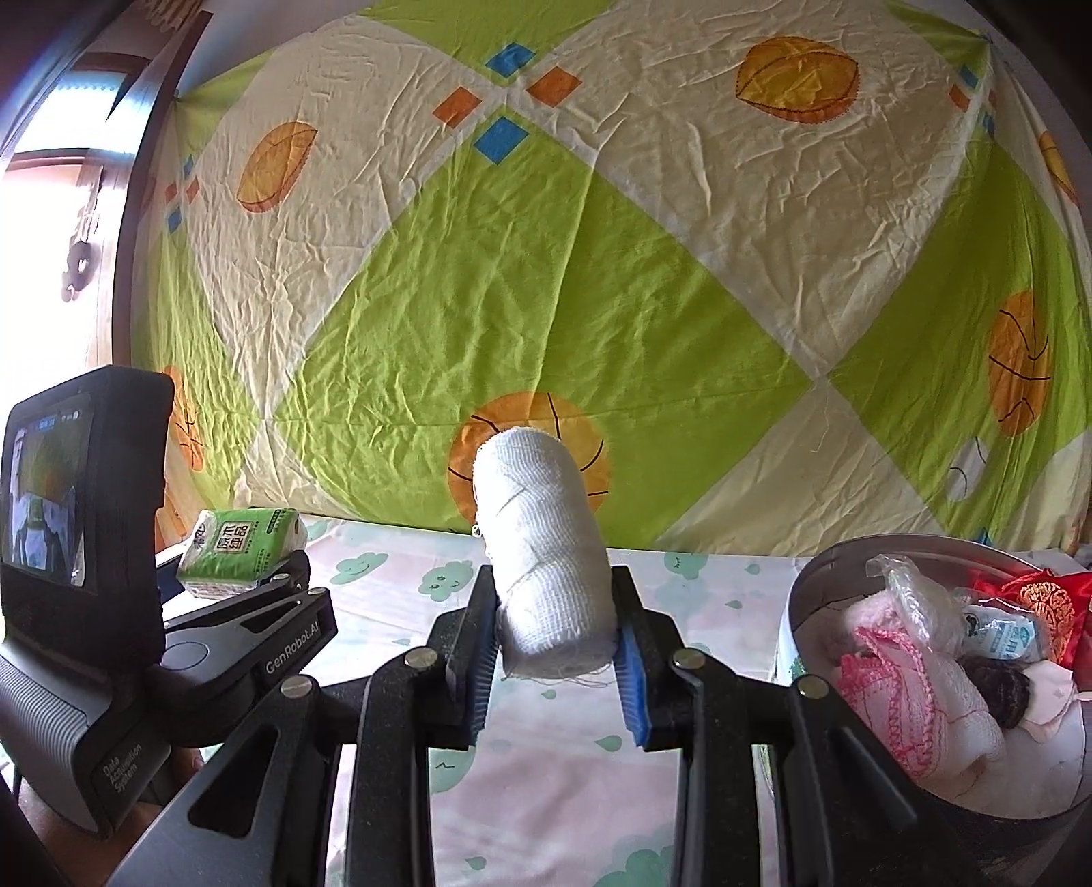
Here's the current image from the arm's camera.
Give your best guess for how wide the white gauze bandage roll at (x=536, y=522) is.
It measures about 30 millimetres.

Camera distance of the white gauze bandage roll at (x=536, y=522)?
110 millimetres from the camera.

